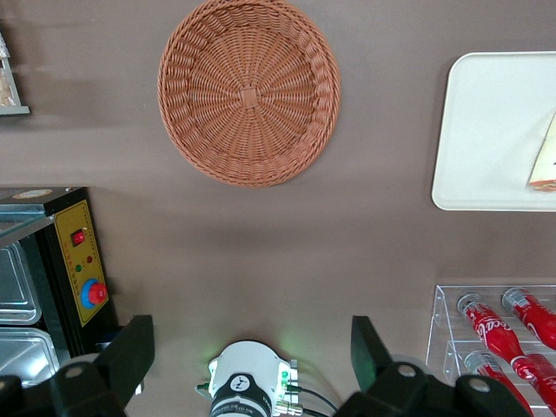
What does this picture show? A robot gripper's view of a grey-brown surface with a round wicker basket, a white tray holding some food, a clear container of red bottles, and a black machine with a yellow control panel.
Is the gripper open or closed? It is open.
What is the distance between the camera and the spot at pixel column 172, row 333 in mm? 775 mm
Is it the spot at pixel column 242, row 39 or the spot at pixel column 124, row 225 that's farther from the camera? The spot at pixel column 124, row 225
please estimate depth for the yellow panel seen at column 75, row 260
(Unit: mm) 622 mm
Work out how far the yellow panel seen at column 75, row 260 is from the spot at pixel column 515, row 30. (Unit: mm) 846 mm
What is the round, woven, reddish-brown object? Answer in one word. Basket
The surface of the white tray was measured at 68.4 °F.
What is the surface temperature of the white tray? 68.4 °F
